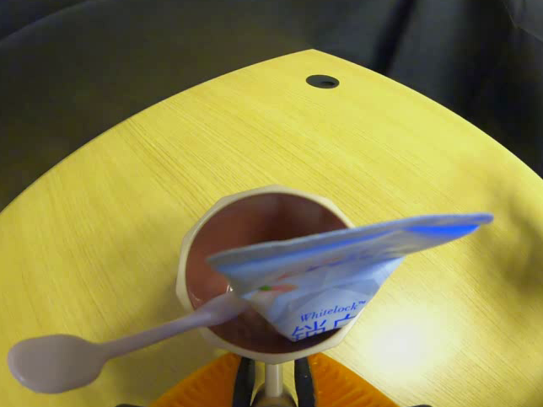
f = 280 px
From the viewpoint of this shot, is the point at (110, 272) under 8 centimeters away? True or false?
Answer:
false
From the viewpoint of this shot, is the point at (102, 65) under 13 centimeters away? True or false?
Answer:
false
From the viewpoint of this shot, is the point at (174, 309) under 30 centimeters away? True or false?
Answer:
true
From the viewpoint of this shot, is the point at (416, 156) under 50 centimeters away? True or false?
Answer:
true
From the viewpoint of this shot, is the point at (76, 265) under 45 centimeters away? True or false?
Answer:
true
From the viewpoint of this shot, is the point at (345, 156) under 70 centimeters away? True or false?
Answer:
true
